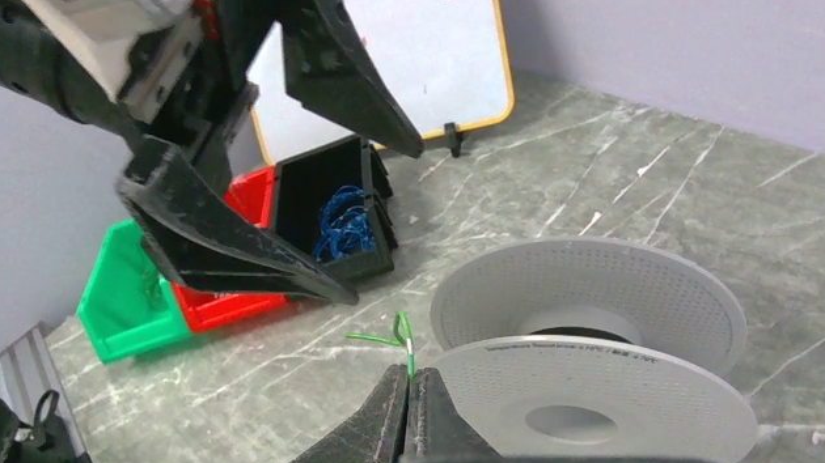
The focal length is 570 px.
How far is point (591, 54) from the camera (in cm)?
66.6
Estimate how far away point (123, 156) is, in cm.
74.6
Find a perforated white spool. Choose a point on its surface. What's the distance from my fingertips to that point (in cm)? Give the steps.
Where the fingertips would meet: pixel (415, 380), depth ≈ 14.9 cm
Perforated white spool: pixel (551, 275), depth ≈ 32.6 cm
Forward = object depth − fingertip depth = 32.6 − 14.9 = 17.7 cm
Right of the fingertips ≈ 7.1 cm
Down from the fingertips ≈ -3.8 cm
Distance = √(forward² + right² + down²) = √(17.7² + 7.1² + (-3.8)²) = 19.4 cm
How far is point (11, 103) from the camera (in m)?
0.647
